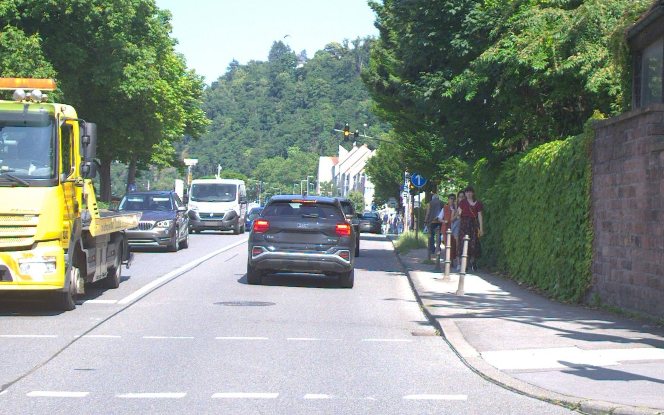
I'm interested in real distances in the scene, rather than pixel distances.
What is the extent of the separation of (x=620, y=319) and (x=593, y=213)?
11.1 feet

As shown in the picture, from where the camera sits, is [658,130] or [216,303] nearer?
[658,130]

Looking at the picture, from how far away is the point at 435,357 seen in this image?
45.8 ft

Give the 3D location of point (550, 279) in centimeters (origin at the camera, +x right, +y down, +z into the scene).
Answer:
(357, 117, 2467)

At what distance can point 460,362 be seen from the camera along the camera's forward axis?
13540mm

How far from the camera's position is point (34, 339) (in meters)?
15.2

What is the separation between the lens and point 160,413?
10166 millimetres

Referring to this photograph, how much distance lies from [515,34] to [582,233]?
8069 millimetres

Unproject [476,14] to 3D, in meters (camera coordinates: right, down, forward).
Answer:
(2.77, -3.66, 28.91)

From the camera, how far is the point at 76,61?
215ft

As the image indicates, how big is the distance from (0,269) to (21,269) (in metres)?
0.25

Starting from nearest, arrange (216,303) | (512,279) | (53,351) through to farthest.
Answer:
(53,351)
(216,303)
(512,279)

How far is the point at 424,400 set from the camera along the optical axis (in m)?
10.7

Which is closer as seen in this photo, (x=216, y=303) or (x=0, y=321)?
(x=0, y=321)

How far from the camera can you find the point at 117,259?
838 inches

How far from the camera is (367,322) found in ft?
59.3

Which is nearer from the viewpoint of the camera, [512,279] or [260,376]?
[260,376]

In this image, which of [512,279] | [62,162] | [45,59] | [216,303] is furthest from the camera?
[45,59]

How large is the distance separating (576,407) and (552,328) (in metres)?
6.12

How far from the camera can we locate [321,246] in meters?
24.0

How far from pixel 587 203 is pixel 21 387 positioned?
36.7 feet

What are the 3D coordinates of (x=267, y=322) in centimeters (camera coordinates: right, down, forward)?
(-75, 133, 1759)

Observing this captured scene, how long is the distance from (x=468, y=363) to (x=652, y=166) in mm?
5307
